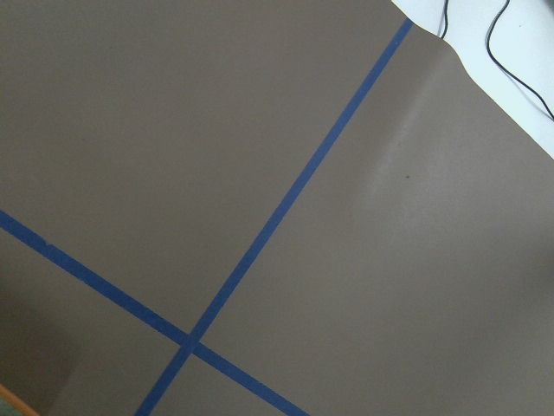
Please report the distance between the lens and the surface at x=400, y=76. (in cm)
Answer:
42.4 cm
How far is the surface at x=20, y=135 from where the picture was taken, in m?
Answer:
0.302 m
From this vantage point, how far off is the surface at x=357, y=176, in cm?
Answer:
39.3 cm
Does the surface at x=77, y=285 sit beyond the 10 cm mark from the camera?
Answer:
Yes
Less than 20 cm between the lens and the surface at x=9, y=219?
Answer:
No
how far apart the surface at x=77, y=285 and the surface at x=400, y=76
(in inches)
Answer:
14.3 in
